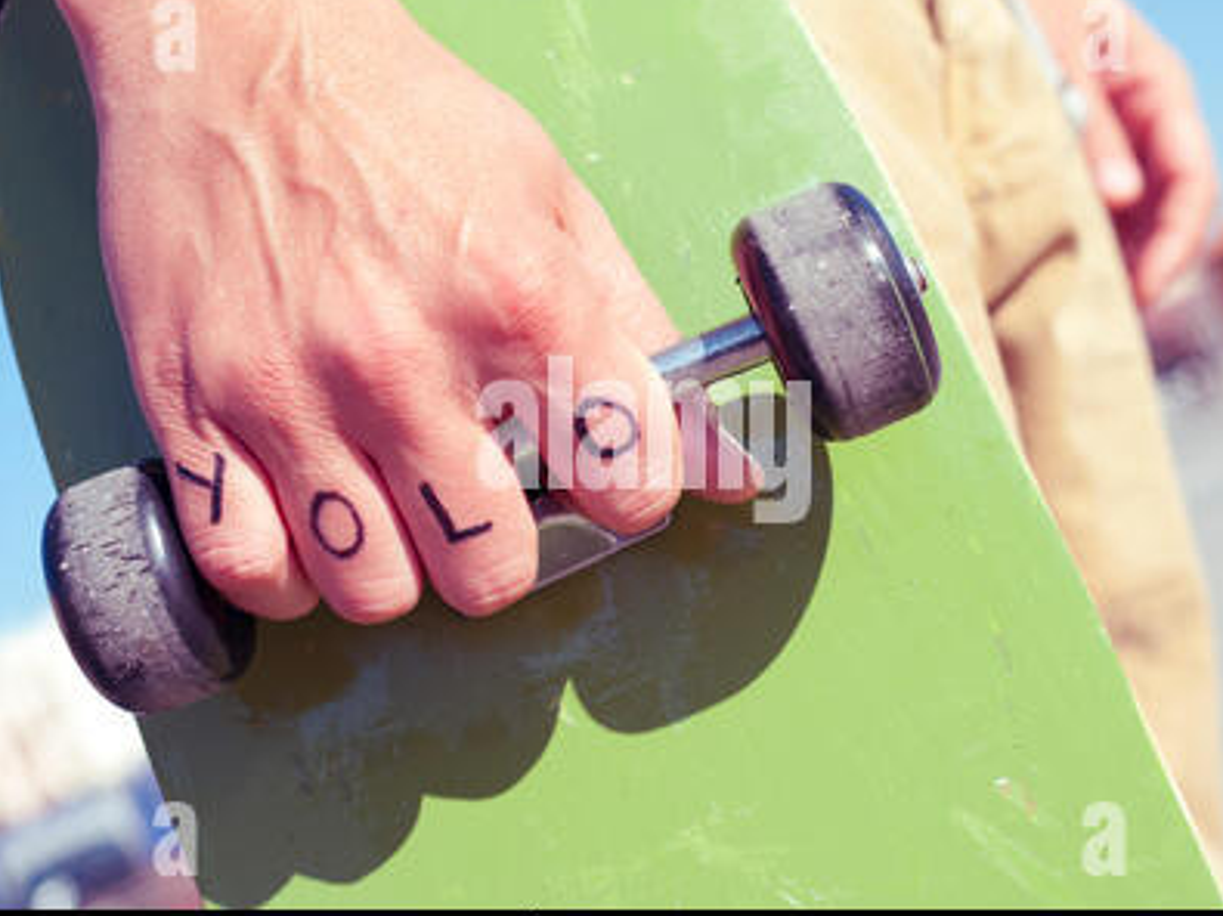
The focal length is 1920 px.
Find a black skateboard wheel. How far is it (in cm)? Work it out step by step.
Location: (840, 311)
Opposite edges: (787, 202), (893, 422)
Apparent span = sqrt((893 - 787)^2 + (422 - 202)^2) = 244 px
True span ≈ 5.1 cm
Distance = focal length * true span / apparent span = 1920 * 5.1 / 244 = 40.1 cm
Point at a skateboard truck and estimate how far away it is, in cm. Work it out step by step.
Location: (787, 323)
Opposite edges: (63, 632), (924, 280)
Apparent span = sqrt((924 - 63)^2 + (632 - 280)^2) = 930 px
True span ≈ 19.9 cm
Distance = focal length * true span / apparent span = 1920 * 19.9 / 930 = 41.1 cm
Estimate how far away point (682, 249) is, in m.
0.465
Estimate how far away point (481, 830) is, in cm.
46.3
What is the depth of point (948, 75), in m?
0.551
